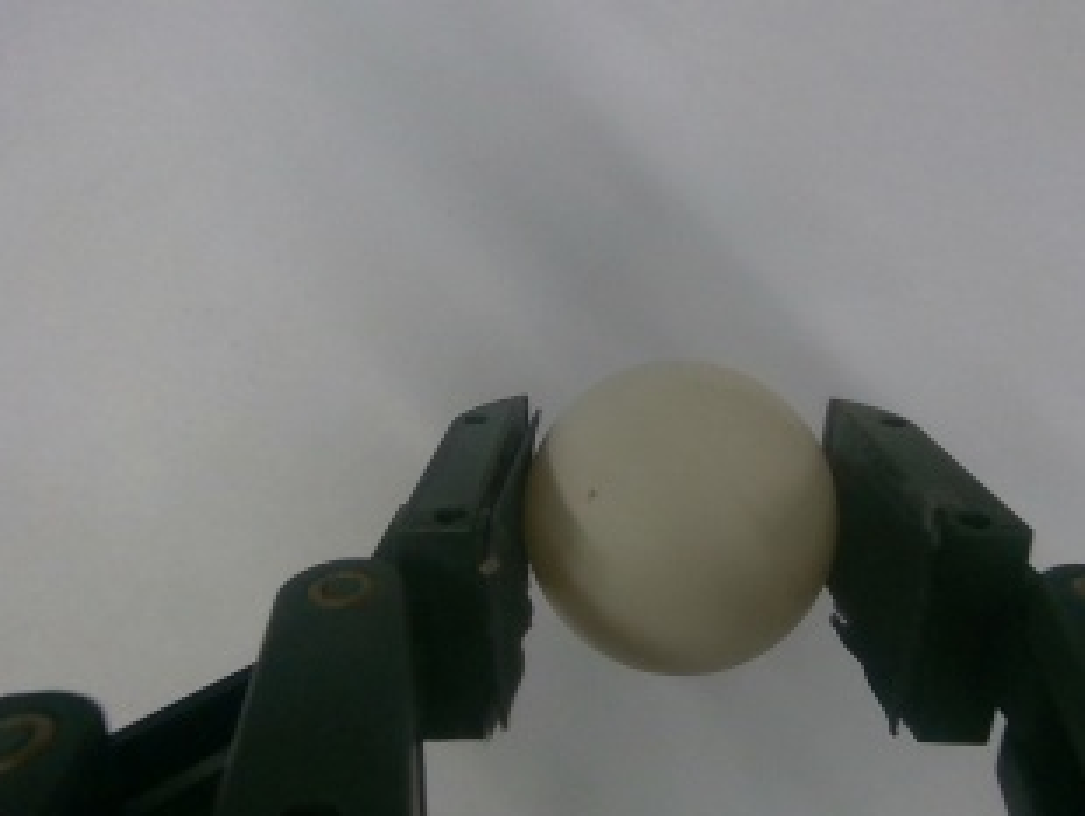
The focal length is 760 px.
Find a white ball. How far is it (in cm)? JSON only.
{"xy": [680, 516], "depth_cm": 7.6}
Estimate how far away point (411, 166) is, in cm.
19.4
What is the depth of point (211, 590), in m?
0.176
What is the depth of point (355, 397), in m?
0.185
